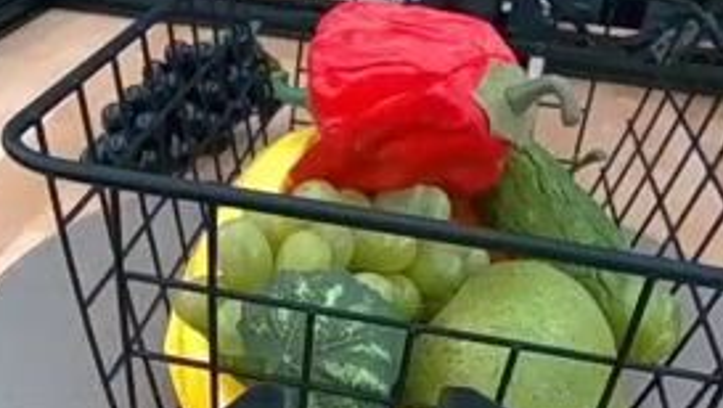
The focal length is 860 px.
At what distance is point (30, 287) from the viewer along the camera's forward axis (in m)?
0.379

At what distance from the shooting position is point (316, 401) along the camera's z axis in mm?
254

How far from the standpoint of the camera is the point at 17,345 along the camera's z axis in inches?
13.41

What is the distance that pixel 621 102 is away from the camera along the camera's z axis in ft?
2.185

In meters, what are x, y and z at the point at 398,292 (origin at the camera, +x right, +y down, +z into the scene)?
(0.011, 0.029, 0.281)

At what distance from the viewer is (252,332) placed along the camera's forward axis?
261 mm

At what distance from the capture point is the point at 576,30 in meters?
0.702

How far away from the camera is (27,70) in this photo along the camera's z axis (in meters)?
0.637

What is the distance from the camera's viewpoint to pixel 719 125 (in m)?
0.641

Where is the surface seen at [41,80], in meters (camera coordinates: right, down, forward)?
(-0.235, -0.090, 0.617)

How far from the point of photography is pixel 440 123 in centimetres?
31.0
